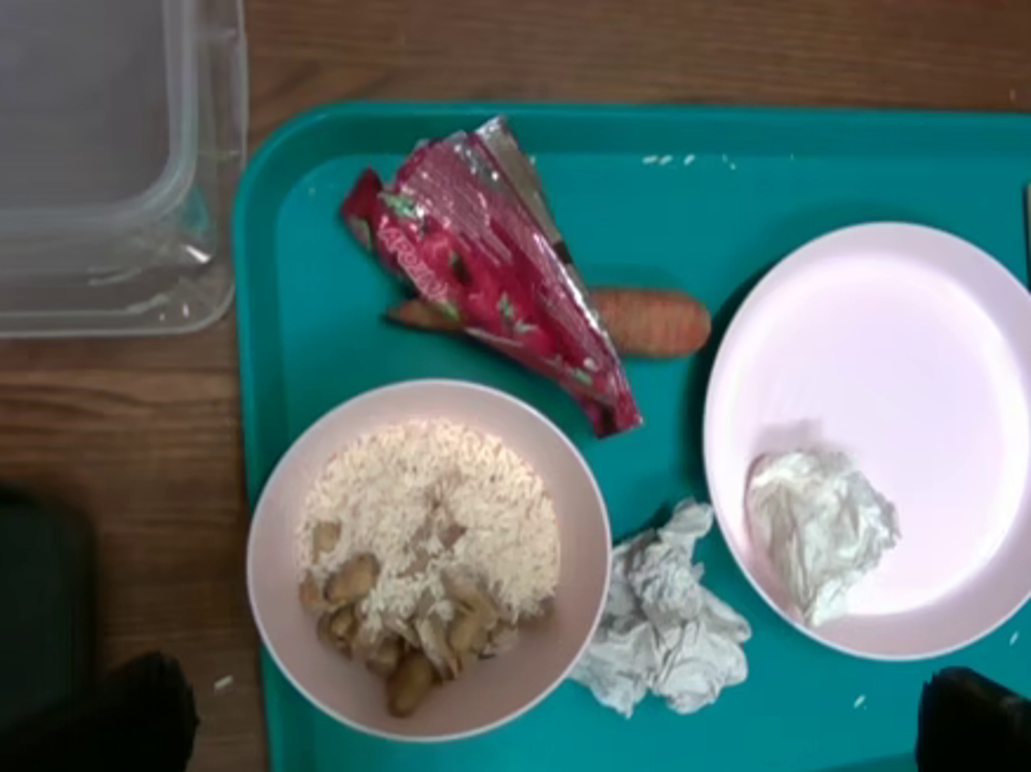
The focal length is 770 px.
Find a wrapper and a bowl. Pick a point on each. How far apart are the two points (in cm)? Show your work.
Wrapper: pixel (457, 231), depth ~ 27.7 cm
Bowl: pixel (504, 683), depth ~ 27.2 cm
Gap across the image ~ 16.3 cm
Depth gap = 27.7 - 27.2 = 0.5 cm
Straight-line distance = sqrt(gap across the image**2 + depth gap**2) = sqrt(16.3**2 + 0.5**2) = 16.3 cm
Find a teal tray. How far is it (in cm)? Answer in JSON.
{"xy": [787, 761], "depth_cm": 32.9}
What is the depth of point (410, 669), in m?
0.269
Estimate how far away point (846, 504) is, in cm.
30.3
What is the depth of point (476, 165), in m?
0.275
